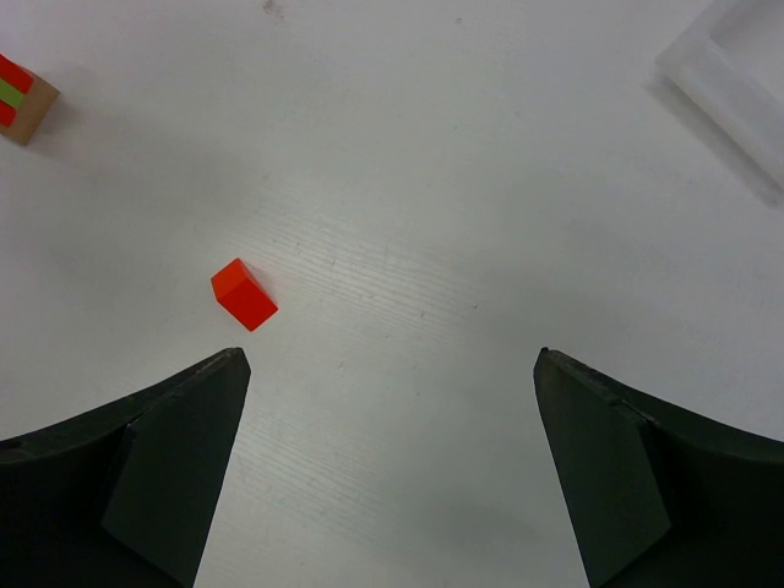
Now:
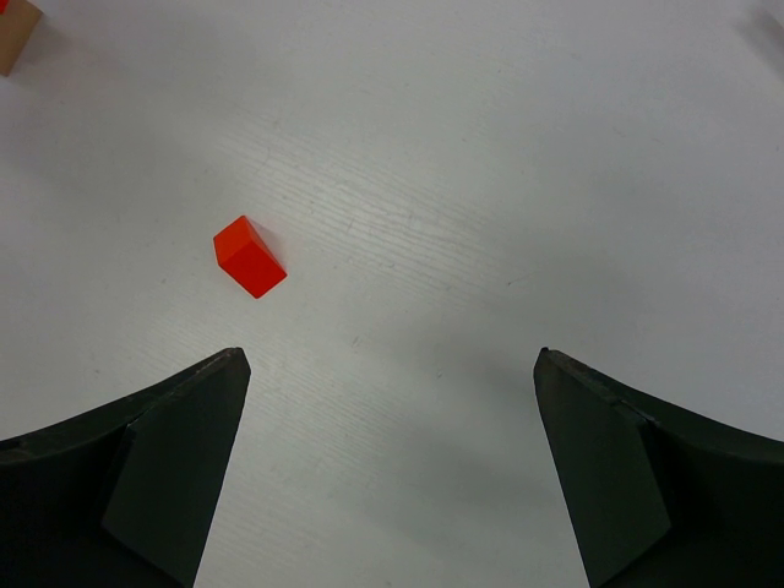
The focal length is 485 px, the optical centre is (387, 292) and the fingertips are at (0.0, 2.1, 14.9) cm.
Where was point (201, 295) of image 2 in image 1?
[200, 330]
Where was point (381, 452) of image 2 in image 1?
[370, 468]
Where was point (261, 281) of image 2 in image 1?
[255, 314]
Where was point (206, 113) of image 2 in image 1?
[204, 171]
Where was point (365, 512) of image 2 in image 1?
[357, 527]
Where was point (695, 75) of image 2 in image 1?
[620, 127]
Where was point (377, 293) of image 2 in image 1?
[360, 321]
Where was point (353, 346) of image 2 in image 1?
[339, 370]
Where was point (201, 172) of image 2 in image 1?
[199, 222]
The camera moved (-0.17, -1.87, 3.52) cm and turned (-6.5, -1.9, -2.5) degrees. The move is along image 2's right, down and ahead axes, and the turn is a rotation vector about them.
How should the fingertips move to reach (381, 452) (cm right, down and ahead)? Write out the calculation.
Same point in image 1: (370, 468)
Lens distortion: small
Without the rotation = (370, 468) rotated by (6.5, 1.9, 2.5) degrees = (380, 407)
Disparity in y = 407 − 452 = -45 px
Pixels from centre = 407 − 292 = 115 px
Depth = (focal length × move down − pixels from centre × move ahead) ÷ disparity = (485 × (-1.87) − 115 × 3.52) ÷ (-45) = (-906.95 − 404.8) ÷ (-45) = -1311.75 ÷ (-45) = 29.1 cm
Right of the camera = (x − centre x) × depth ÷ focal length = (381 − 387) × 29.1 ÷ 485 = -0.4 cm
Down from the camera = (y − centre y) × depth ÷ focal length = (452 − 292) × 29.1 ÷ 485 = 9.6 cm
From the fingertips = (right, down, depth) − fingertips = (-0.4, 9.6, 29.1) − (0.0, 2.1, 14.9) = (-0.4, 7.5, 14.2) cm
Would the fingertips close on that exact spot? no
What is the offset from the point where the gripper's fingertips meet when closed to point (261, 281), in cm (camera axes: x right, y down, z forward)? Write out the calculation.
Same point in image 1: (255, 314)
Lens distortion: small
Without the rotation = (255, 314) rotated by (6.5, 1.9, 2.5) degrees = (272, 254)
Disparity in y = 254 − 281 = -27 px
Pixels from centre = 254 − 292 = -38 px
Depth = (focal length × move down − pixels from centre × move ahead) ÷ disparity = (485 × (-1.87) − (-38) × 3.52) ÷ (-27) = (-906.95 − (-133.76)) ÷ (-27) = -773.19 ÷ (-27) = 28.6 cm
Right of the camera = (x − centre x) × depth ÷ focal length = (261 − 387) × 28.6 ÷ 485 = -7.4 cm
Down from the camera = (y − centre y) × depth ÷ focal length = (281 − 292) × 28.6 ÷ 485 = -0.6 cm
From the fingertips = (right, down, depth) − fingertips = (-7.4, -0.6, 28.6) − (0.0, 2.1, 14.9) = (-7.4, -2.7, 13.7) cm
Would the fingertips close on that exact spot? no
